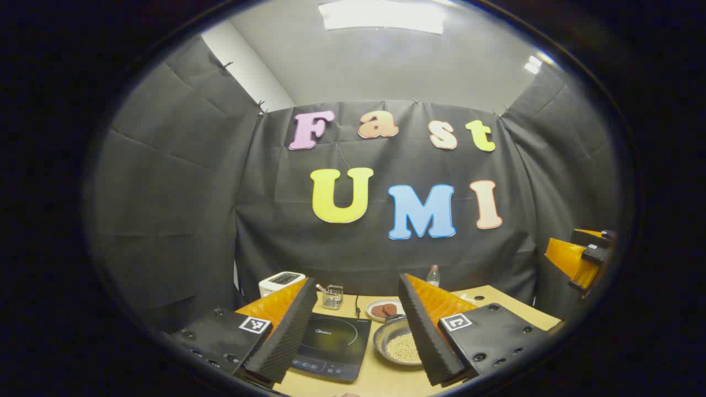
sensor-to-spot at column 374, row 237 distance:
0.905 m
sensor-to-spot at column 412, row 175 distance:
0.954 m
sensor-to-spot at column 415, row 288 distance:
0.115 m
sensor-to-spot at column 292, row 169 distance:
1.033 m
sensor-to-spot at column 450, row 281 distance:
0.754 m
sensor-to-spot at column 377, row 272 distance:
0.864 m
